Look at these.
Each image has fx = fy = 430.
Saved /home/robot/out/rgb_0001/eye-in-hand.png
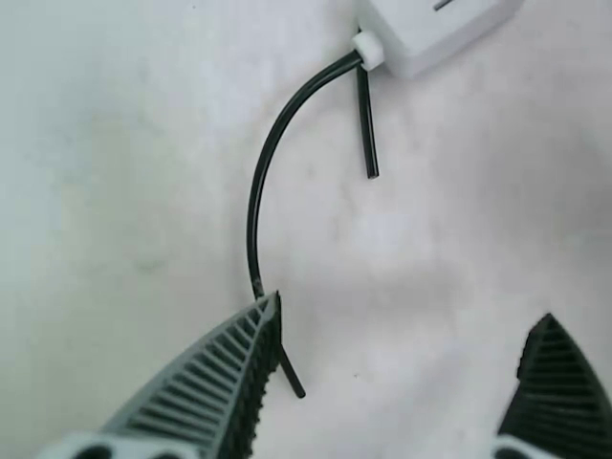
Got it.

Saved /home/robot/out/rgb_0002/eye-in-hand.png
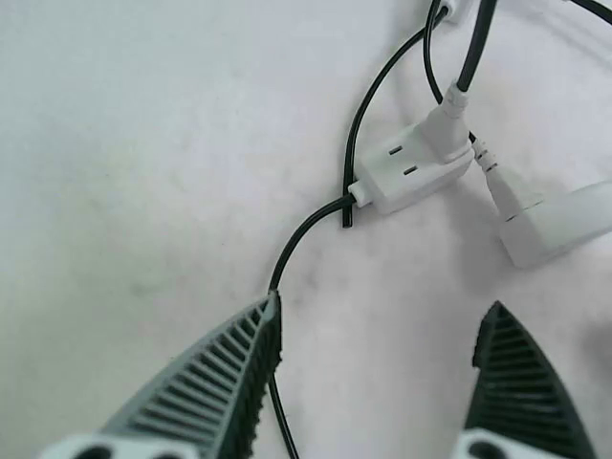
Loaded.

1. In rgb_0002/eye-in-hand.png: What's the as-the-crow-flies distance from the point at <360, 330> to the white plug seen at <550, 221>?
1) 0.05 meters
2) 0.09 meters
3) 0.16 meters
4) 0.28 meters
2
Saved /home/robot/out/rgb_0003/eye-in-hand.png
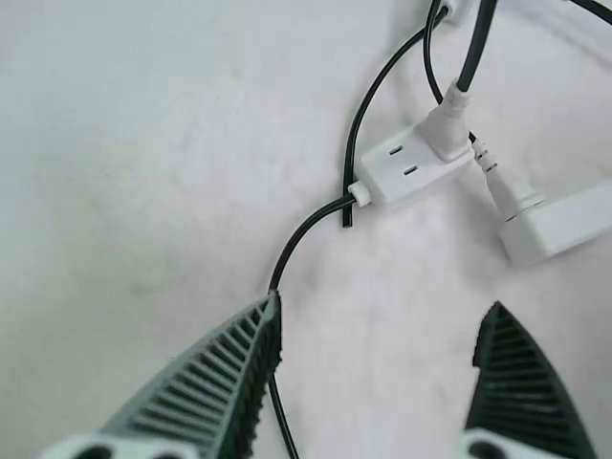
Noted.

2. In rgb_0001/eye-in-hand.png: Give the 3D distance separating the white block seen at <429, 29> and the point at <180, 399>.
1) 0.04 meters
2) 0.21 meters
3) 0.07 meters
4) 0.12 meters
4
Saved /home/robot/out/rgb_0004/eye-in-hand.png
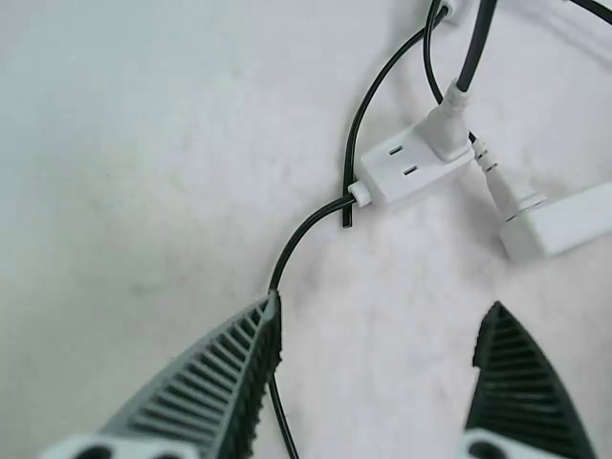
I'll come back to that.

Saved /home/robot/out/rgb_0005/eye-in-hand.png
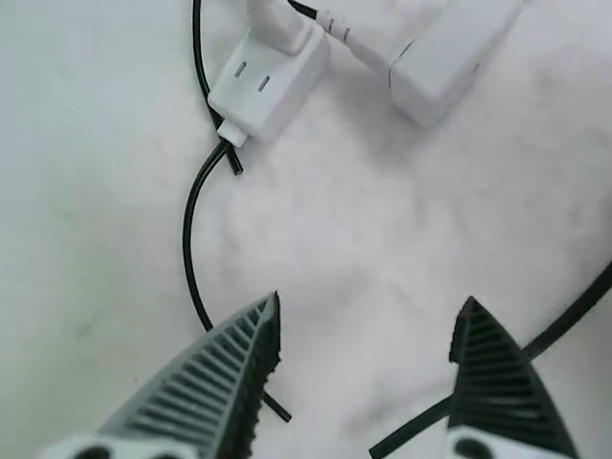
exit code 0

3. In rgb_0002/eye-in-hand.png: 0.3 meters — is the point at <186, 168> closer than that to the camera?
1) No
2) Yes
2
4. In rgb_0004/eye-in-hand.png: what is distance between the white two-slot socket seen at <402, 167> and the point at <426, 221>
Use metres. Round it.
0.03 meters
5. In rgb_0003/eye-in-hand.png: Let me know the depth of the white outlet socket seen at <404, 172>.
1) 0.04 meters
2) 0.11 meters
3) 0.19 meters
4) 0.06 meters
3
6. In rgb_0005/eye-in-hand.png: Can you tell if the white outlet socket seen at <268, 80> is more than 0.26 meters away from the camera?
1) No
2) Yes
1
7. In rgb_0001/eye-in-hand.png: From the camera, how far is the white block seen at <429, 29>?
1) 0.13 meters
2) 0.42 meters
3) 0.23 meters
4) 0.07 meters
1
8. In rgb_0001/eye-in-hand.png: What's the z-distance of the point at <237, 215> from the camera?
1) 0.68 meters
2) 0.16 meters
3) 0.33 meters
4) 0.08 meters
2
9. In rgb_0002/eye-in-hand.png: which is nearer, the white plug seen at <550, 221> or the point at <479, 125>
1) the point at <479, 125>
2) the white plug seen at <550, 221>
2
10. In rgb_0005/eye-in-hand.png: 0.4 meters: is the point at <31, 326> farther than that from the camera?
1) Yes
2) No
2
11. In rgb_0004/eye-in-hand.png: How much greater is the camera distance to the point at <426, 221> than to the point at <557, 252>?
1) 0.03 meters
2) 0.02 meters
1
